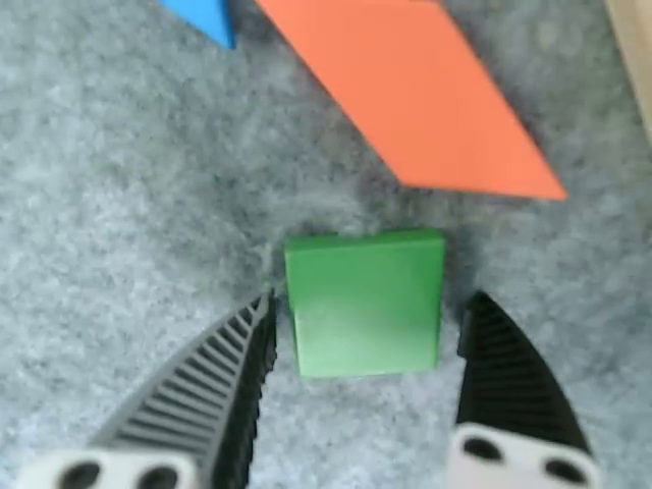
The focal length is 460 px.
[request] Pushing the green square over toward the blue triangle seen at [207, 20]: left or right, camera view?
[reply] left
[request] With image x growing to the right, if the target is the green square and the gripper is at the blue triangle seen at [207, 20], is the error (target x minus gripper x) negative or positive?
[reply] positive
